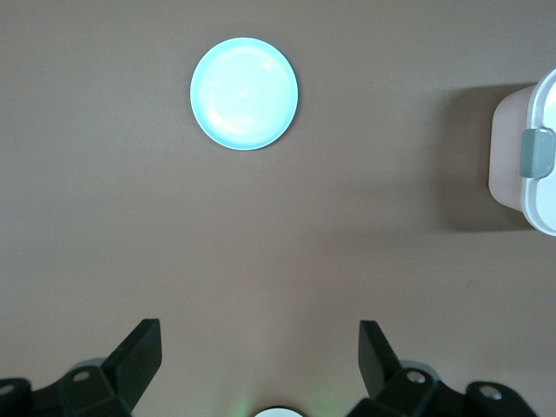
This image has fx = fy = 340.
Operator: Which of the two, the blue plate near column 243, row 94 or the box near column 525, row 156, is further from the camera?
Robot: The blue plate
